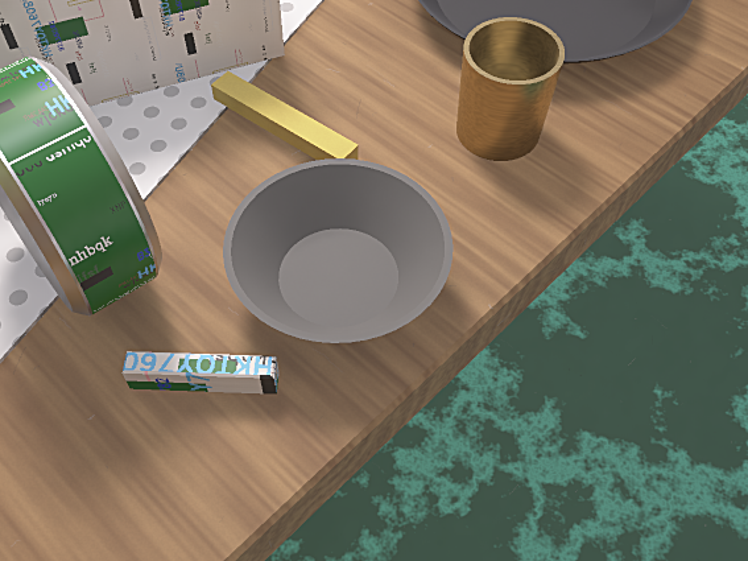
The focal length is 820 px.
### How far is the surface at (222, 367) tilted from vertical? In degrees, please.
88

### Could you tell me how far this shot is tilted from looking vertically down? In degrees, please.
35

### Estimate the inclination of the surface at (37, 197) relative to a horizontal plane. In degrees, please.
41

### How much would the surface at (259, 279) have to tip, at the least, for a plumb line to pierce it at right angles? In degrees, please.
52

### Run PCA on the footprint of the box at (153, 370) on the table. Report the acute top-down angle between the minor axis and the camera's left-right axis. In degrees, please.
90

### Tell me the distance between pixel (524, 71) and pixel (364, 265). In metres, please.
0.11

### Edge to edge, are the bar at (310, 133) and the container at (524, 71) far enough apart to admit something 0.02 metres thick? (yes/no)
Yes.

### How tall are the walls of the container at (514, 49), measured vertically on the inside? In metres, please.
0.04

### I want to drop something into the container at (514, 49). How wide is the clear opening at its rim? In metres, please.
0.03

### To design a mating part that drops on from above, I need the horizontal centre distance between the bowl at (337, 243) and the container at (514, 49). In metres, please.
0.10

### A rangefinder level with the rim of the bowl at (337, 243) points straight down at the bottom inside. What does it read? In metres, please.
0.02

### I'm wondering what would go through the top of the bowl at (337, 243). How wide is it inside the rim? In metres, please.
0.08

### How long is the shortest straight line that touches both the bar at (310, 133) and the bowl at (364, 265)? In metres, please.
0.02

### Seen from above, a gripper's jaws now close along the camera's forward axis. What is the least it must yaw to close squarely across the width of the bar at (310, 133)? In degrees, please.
37

